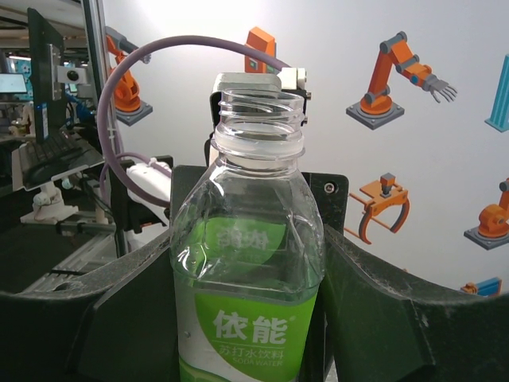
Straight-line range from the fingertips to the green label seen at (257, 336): 5.0 centimeters.
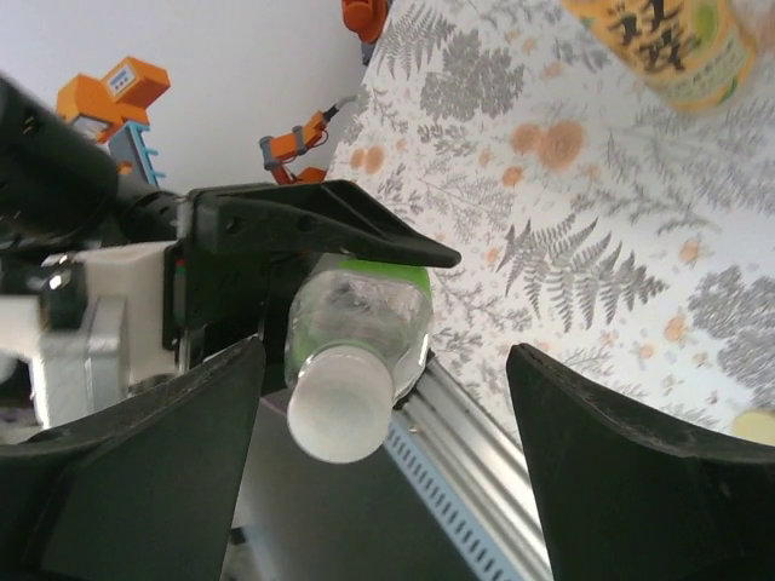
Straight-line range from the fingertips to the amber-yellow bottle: 27.4 centimeters.
